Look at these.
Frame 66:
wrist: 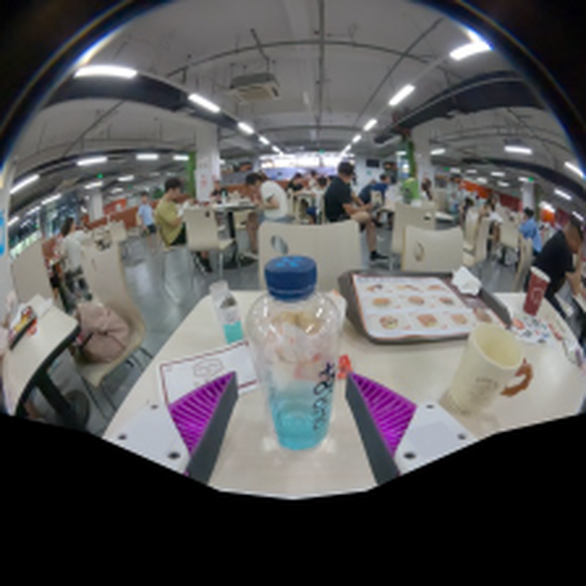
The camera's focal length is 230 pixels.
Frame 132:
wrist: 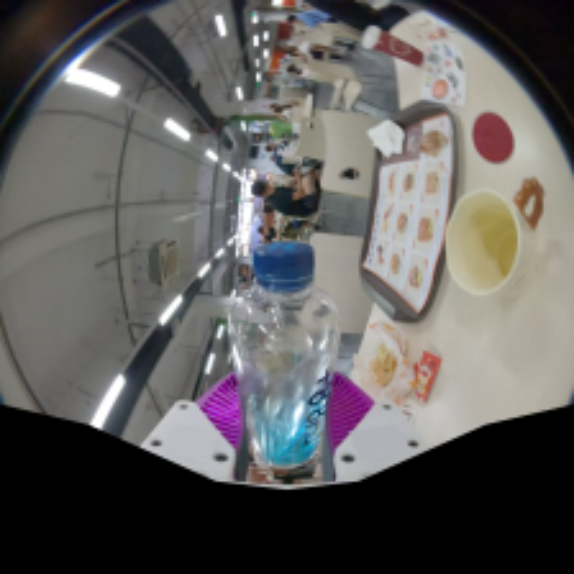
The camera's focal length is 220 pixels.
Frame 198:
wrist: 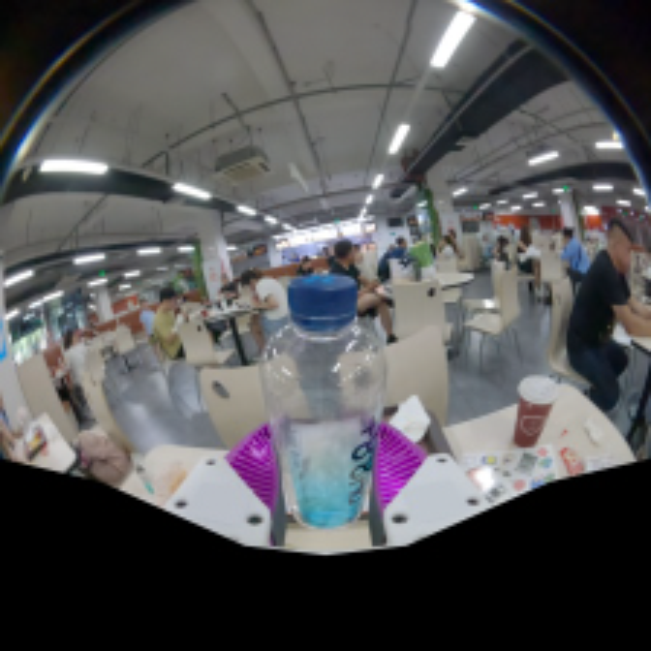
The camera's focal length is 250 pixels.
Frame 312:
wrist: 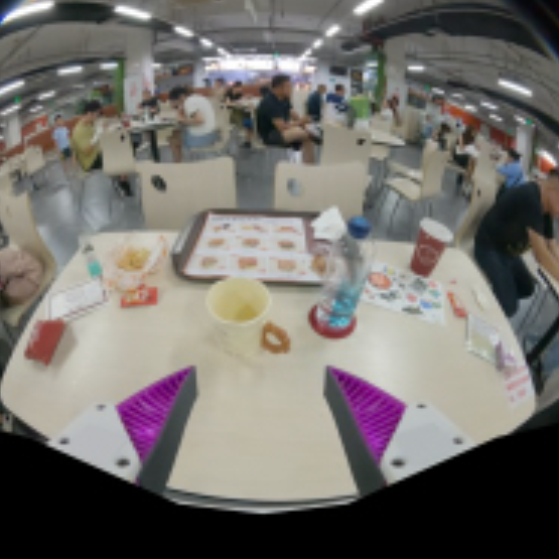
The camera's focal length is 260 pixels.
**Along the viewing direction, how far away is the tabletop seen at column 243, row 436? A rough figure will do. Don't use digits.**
thirty-one centimetres

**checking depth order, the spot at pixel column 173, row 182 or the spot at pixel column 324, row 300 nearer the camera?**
the spot at pixel column 324, row 300

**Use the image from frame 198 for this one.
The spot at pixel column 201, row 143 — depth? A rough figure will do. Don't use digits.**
three hundred one centimetres

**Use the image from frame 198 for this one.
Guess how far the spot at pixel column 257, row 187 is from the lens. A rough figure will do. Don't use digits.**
five hundred fifty-four centimetres

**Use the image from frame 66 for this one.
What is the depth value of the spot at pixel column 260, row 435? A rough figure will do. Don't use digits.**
twenty-three centimetres

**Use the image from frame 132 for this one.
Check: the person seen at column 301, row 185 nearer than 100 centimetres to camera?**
no

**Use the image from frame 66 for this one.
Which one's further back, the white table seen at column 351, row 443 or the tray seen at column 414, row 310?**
the tray

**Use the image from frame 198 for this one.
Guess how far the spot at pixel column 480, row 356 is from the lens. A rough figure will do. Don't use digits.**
two hundred twenty centimetres

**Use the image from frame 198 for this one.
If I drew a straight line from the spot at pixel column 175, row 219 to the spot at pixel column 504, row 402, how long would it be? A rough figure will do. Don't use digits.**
seven hundred seventy-five centimetres

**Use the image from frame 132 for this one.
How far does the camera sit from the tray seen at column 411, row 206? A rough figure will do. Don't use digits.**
thirty-six centimetres

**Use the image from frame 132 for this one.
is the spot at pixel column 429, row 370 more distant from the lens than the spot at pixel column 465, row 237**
yes

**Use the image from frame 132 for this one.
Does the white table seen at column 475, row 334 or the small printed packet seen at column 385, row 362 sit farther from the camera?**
the small printed packet

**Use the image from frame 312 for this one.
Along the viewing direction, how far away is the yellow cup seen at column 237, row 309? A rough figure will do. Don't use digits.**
forty-three centimetres

